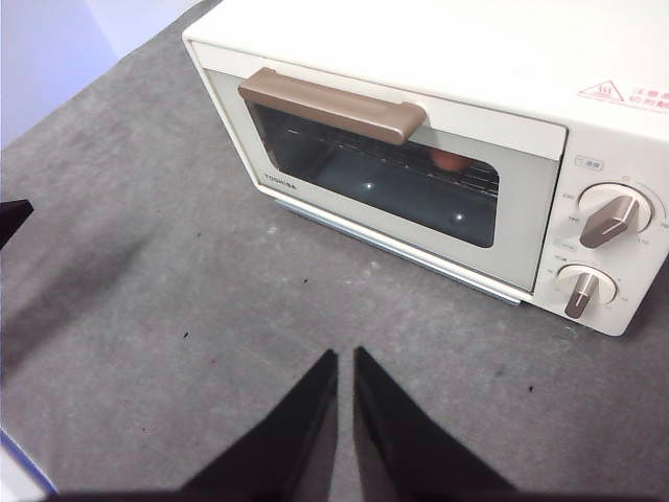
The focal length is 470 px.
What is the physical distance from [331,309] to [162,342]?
16.2 cm

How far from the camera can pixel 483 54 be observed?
27.8cm

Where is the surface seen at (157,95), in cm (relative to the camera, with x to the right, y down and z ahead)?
(-27.7, -23.0, 70.8)

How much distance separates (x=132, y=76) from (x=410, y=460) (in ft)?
2.707

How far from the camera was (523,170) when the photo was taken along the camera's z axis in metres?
0.277

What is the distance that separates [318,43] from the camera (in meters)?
0.324

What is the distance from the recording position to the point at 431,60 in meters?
0.285

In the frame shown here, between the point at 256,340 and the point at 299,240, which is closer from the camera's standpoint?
the point at 256,340

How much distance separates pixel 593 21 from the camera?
0.277 meters

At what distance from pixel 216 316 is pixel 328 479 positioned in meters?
0.366

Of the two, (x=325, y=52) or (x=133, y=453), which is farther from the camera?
(x=133, y=453)

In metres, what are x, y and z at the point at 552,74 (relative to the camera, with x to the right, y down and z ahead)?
(0.113, -0.094, 0.255)

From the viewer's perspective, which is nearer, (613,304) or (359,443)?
(359,443)

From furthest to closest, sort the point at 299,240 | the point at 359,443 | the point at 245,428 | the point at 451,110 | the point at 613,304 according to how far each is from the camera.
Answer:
the point at 299,240 > the point at 245,428 > the point at 613,304 > the point at 451,110 > the point at 359,443

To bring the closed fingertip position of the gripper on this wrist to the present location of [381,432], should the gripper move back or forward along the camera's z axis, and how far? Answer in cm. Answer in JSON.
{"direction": "back", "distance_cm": 4.3}

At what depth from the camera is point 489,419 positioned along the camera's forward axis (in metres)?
0.348

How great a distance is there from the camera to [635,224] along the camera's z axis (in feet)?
0.832

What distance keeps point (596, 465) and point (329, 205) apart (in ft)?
0.966

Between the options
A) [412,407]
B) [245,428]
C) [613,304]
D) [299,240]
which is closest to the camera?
[412,407]

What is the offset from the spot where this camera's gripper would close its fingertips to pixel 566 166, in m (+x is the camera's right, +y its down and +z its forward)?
(0.119, -0.074, 0.132)

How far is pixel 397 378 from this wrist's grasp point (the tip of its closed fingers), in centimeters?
27.1

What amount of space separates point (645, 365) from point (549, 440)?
95mm

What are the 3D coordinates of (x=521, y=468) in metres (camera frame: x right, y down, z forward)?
(0.122, 0.150, 0.326)

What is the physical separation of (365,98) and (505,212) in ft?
0.389

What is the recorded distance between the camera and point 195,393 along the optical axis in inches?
15.94

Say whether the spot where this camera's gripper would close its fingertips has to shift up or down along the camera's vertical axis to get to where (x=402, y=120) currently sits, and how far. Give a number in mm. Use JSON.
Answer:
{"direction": "up", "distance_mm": 106}

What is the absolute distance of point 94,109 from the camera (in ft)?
2.353
